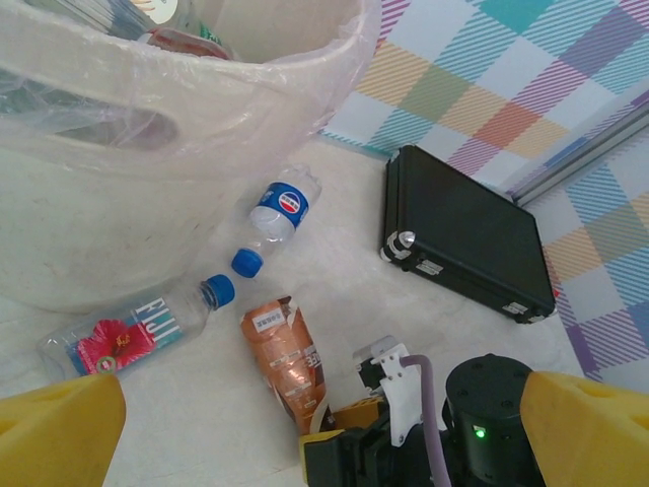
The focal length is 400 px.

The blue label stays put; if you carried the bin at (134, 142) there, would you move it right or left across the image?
right
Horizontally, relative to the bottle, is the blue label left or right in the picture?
right
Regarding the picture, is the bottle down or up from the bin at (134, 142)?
down
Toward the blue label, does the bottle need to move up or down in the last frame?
up
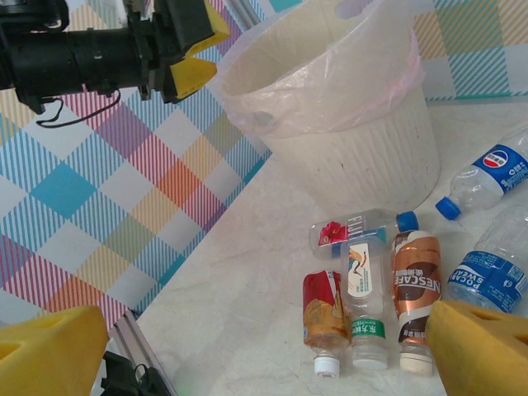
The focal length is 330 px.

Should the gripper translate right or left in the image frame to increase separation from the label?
left
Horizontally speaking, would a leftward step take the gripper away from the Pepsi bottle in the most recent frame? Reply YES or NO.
YES
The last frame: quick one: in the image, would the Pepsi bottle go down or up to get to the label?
down
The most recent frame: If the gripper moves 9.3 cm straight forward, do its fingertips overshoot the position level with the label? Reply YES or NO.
NO
